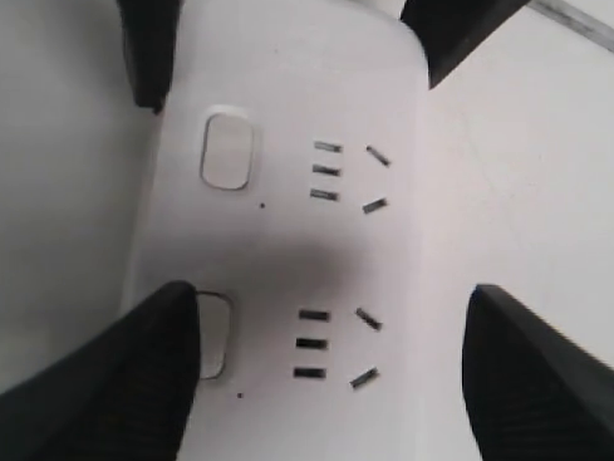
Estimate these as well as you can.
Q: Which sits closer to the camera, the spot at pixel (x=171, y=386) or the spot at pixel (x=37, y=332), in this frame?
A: spot at pixel (x=171, y=386)
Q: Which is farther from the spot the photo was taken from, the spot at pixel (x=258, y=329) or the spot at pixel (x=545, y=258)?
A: spot at pixel (x=545, y=258)
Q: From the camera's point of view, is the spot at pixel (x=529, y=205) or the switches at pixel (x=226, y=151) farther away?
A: spot at pixel (x=529, y=205)
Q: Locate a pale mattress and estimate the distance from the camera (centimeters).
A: Not found
